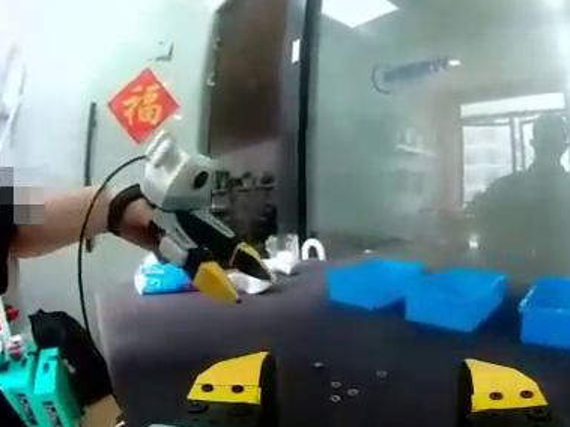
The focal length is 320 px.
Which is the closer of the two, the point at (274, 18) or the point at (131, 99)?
The point at (274, 18) is the nearer one.
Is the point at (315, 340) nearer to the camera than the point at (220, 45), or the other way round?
The point at (315, 340) is nearer.
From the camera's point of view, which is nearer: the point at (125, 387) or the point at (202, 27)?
The point at (125, 387) is nearer the lens.
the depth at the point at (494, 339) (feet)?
It's about 1.0 feet away.
